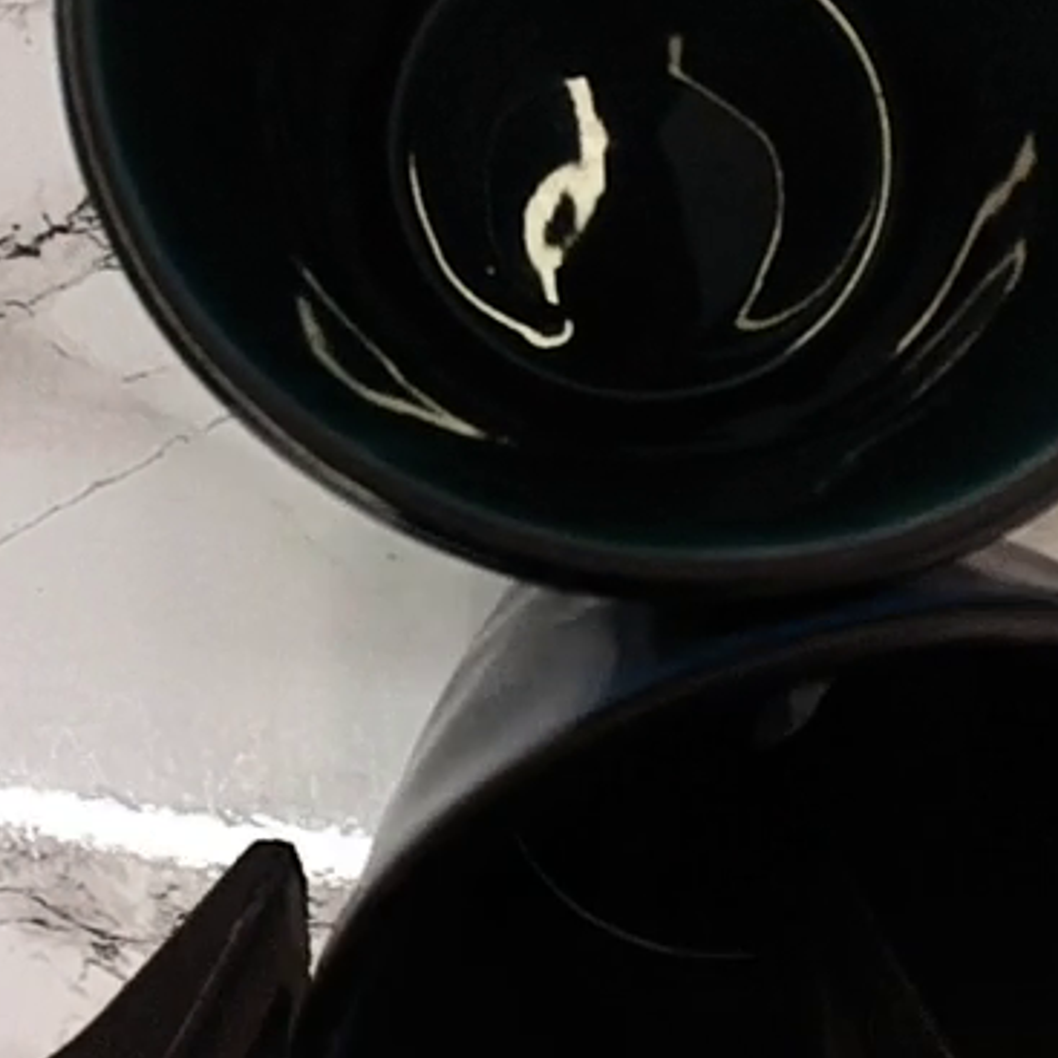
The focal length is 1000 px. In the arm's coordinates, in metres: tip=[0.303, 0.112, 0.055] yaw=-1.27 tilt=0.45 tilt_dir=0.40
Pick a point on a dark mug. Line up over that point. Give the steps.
Dark mug: at (690, 142)
Where the gripper would land: (552, 721)
Error right in the picture ≈ 0.021 m
Error up in the picture ≈ 0.085 m
Picture right, in the arm's axes = (cos(yaw), sin(yaw)) = (cos(-1.27), sin(-1.27)) = (0.296, -0.955)
Picture up, in the arm's axes = (-sin(yaw), cos(yaw)) = (0.955, 0.296)
Move = error right × picture right + error up × picture up = 0.021 × (0.296, -0.955) + 0.085 × (0.955, 0.296) = (0.087, 0.005) m
Target = tip + move = (0.303, 0.112) + (0.087, 0.005) = (0.390, 0.117) m
Distance to move = √(0.087² + 0.005²) = 0.087 m
Already lined up (within 0.02 m)? 0.087 ≥ 0.02, so no
